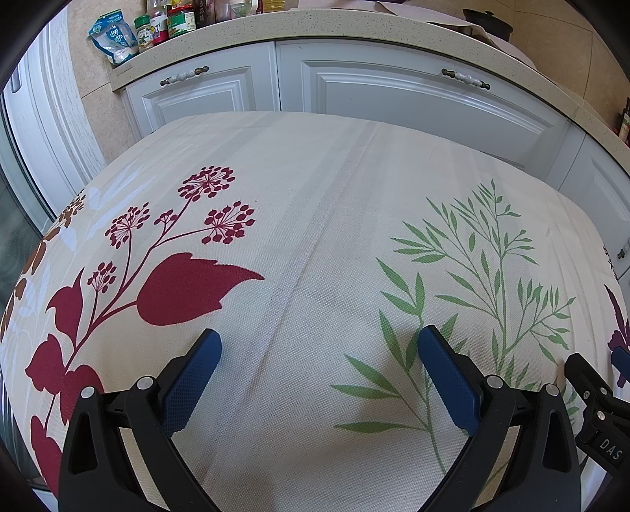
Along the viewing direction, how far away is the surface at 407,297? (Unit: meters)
0.122 m
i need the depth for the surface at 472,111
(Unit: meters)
0.380 m
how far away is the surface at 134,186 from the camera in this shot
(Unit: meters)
0.202 m
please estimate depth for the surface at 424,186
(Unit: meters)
0.183 m
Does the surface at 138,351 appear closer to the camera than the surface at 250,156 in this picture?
yes
